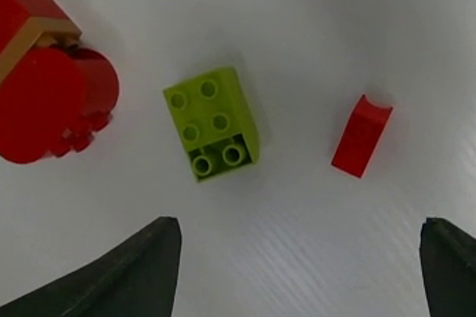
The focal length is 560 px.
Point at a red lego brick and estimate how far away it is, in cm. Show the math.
Position in the image: (370, 119)
Opposite edges: (345, 170), (374, 105)
Apparent span = √((374 − 345)² + (170 − 105)²) = 71 px
Real span ≈ 3.3 cm
Depth = focal length × real span / apparent span = 560 × 3.3 / 71 = 26.0 cm
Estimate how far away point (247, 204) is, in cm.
28.3
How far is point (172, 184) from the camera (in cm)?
28.9
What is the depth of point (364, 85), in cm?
26.2
